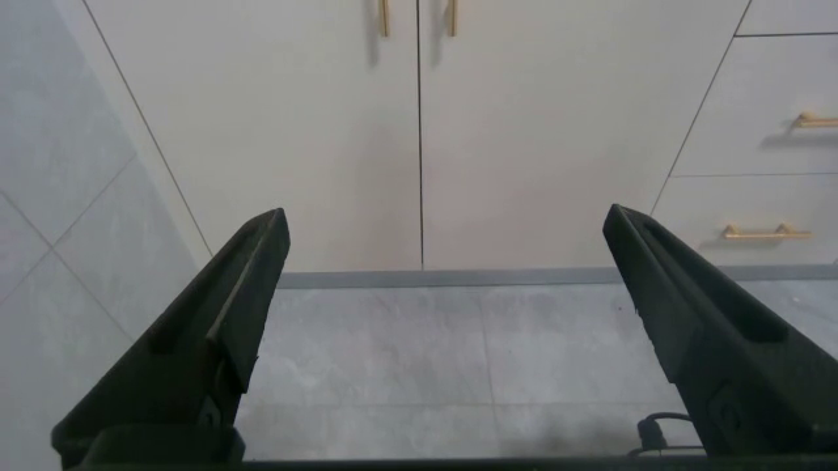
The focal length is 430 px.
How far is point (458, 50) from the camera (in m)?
0.577
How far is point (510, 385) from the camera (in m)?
0.831
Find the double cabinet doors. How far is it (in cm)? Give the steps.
Location: (550, 131)
Edge pixels: (155, 136), (684, 136)
Size in the image = 684 - 155 = 529 px
Actual size: about 84.1 cm
Depth = focal length * actual size / size in the image = 430 * 84.1 / 529 = 68.4 cm
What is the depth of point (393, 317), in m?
0.954
